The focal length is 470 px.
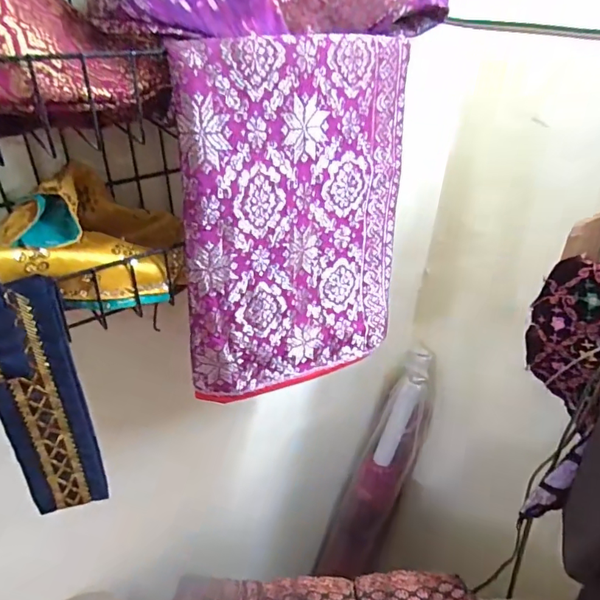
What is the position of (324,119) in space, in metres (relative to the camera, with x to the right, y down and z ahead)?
(0.019, -0.139, 0.359)

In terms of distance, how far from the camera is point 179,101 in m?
0.29

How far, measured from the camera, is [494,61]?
1.924ft

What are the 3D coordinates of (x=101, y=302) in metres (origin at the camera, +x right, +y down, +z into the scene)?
(-0.138, 0.002, 0.326)

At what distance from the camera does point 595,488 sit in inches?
18.85

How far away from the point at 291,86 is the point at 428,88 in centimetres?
40.1

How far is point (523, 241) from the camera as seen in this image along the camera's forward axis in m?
0.63

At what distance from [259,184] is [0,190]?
0.645ft

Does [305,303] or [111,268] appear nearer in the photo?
[111,268]

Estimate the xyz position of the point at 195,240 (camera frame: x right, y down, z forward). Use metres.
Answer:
(-0.076, -0.043, 0.336)

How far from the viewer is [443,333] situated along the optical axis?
30.57 inches

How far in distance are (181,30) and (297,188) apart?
0.13 m

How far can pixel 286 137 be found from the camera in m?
0.35

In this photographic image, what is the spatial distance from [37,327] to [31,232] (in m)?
0.08

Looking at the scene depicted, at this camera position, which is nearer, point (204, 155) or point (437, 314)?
point (204, 155)

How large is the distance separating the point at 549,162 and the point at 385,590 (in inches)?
22.69

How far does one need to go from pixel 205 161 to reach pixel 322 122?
0.10 metres

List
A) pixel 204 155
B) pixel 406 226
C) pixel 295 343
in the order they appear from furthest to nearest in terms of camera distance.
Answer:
pixel 406 226 > pixel 295 343 > pixel 204 155

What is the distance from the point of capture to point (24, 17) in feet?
0.82

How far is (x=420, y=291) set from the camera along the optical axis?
790 millimetres

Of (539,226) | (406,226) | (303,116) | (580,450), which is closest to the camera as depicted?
(303,116)

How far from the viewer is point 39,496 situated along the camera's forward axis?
34.1cm

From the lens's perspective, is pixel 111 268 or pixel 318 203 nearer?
pixel 111 268
